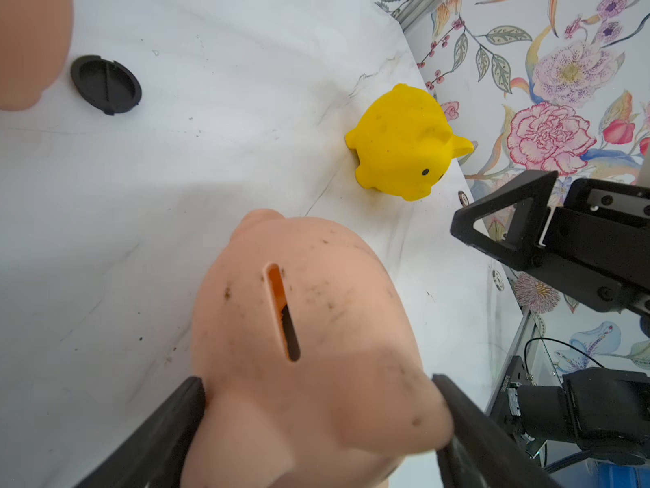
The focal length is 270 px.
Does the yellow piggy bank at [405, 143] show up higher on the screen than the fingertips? yes
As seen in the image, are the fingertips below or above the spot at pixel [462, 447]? above
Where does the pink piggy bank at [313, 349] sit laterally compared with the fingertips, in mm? 1 left
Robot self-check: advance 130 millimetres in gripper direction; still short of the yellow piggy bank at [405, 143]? yes
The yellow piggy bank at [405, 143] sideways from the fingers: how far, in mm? 89 right
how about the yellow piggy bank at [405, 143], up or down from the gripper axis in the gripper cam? up
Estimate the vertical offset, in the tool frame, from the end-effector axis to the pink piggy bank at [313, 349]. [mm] 27 up
